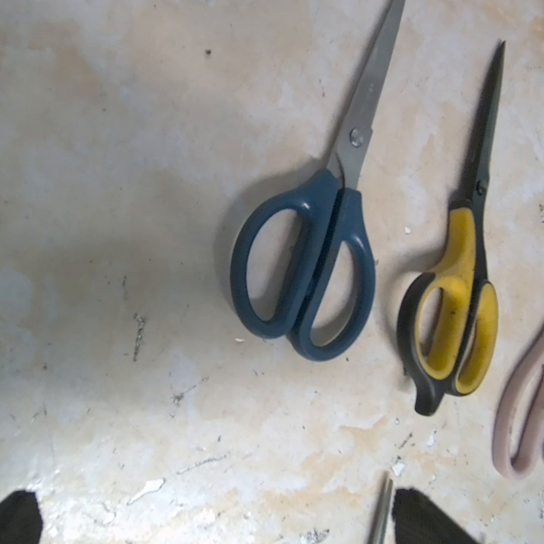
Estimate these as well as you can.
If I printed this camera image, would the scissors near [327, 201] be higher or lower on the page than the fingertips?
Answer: higher
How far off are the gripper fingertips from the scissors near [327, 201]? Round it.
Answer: 0.11 m
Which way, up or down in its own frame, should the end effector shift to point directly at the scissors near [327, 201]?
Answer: up
